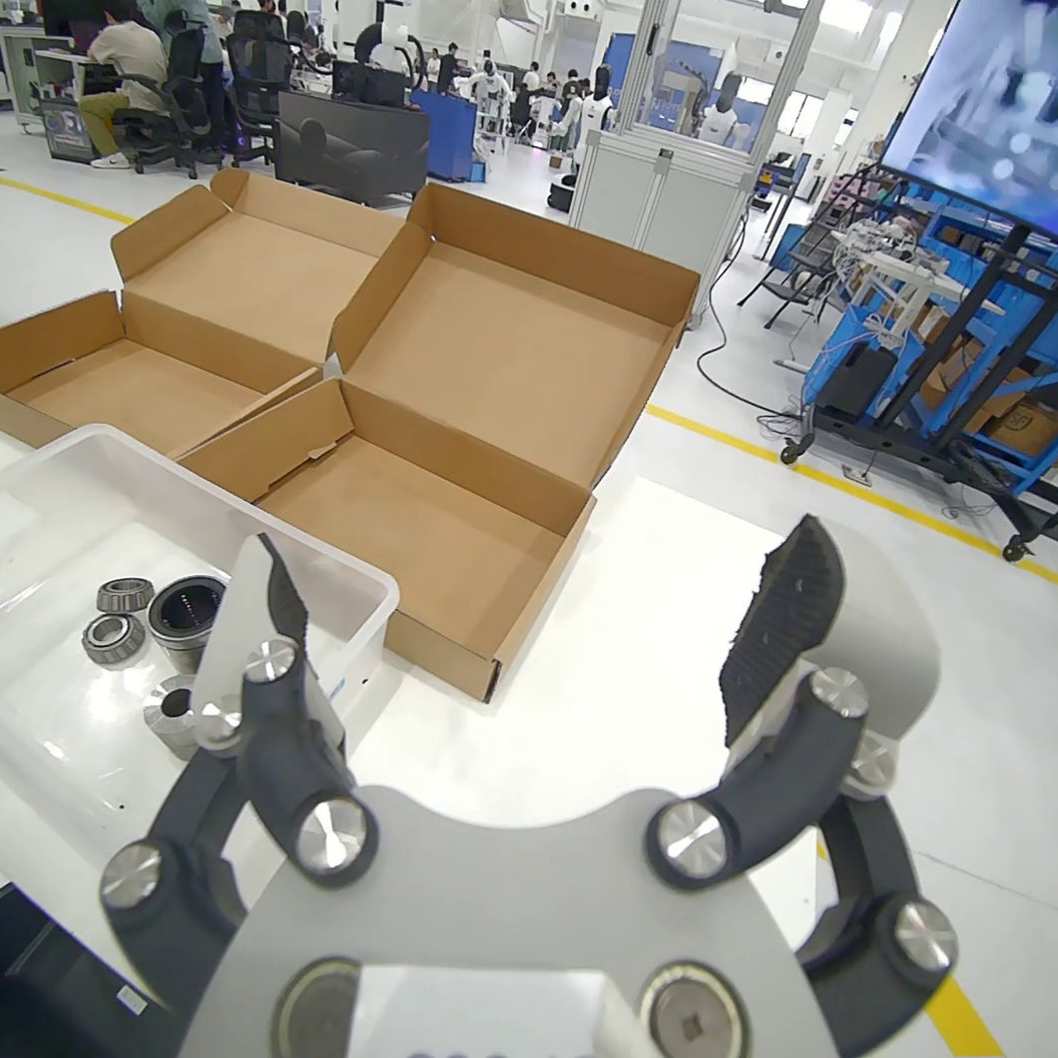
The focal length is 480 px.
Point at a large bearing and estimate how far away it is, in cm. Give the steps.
Pixel: (111, 637)
Opposite edges: (113, 614), (113, 663)
Apparent size = 663 − 614 = 49 px
Actual size ≈ 3.6 cm
Depth = focal length × actual size / apparent size = 480 × 3.6 / 49 = 35.3 cm
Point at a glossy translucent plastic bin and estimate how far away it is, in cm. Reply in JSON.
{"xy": [93, 508], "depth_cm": 38.3}
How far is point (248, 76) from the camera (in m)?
2.921
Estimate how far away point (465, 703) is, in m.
0.364
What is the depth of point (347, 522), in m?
0.461
